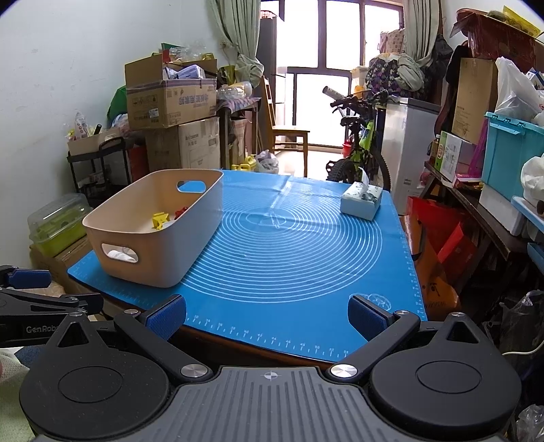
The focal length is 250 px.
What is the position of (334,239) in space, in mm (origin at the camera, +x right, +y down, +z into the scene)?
(135, -1, 525)

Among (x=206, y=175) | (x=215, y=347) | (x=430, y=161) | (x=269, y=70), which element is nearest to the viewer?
(x=215, y=347)

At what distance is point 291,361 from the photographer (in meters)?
0.289

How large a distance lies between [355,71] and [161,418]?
3.101 meters

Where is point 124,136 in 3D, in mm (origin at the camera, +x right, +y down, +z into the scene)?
(-795, -563, 1134)

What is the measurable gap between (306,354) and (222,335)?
11.3 cm

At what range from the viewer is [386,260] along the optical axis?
46.1 centimetres

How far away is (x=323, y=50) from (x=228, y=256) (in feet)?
10.410

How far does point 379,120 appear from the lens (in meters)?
1.841

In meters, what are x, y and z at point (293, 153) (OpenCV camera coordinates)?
(0.259, -0.951, 2.693)

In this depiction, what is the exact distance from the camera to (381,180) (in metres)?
1.600

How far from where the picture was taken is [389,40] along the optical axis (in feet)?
5.590

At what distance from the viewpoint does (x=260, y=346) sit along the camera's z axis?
305 mm

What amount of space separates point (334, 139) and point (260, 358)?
128.91 inches

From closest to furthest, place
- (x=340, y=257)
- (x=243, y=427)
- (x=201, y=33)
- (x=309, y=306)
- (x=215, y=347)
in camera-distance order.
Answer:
(x=243, y=427)
(x=215, y=347)
(x=309, y=306)
(x=340, y=257)
(x=201, y=33)

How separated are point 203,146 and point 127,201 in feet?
2.996

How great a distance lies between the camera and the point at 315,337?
1.043 feet

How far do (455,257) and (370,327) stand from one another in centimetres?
97.1

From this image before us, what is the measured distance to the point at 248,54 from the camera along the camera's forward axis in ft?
5.471

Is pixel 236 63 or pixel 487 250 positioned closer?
pixel 487 250

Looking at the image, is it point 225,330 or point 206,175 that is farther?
point 206,175

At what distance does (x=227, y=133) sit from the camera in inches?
58.59

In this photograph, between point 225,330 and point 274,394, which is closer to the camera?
point 274,394
